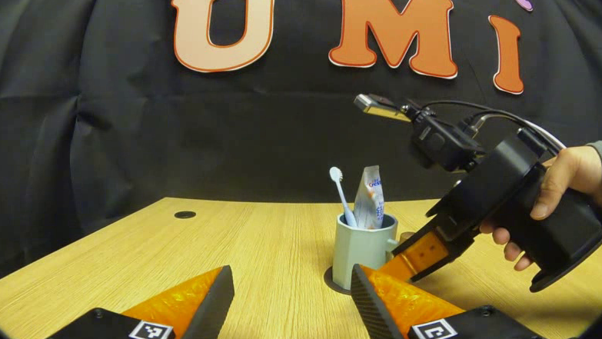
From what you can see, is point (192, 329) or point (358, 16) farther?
point (358, 16)

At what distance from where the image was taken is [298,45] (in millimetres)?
544

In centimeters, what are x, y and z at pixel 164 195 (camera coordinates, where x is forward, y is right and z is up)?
(68.1, -42.6, -9.5)

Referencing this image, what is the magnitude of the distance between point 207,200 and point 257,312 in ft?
1.626

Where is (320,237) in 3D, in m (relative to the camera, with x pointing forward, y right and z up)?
(0.503, 0.041, -0.163)

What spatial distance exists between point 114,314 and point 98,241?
18.98 inches

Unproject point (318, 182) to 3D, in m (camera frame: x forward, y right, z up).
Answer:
(0.684, 0.050, -0.042)

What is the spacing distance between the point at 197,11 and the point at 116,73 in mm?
292

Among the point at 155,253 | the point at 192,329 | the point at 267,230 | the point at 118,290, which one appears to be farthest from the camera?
the point at 267,230

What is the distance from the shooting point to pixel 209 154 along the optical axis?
2.104 feet

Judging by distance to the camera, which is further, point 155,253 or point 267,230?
point 267,230

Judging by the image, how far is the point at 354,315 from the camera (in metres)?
0.262

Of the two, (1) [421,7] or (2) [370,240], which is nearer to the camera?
(2) [370,240]

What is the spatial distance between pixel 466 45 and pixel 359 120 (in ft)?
1.507

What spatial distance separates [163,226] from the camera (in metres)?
0.498

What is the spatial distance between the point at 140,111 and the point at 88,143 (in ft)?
0.614

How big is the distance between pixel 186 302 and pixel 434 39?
30.98 inches

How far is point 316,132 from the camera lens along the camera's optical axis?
63.1 centimetres

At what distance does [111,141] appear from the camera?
53.0cm

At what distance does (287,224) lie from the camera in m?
0.560

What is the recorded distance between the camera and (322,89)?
588mm

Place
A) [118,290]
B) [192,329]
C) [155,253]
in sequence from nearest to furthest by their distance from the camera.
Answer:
1. [192,329]
2. [118,290]
3. [155,253]

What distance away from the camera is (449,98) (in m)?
0.599
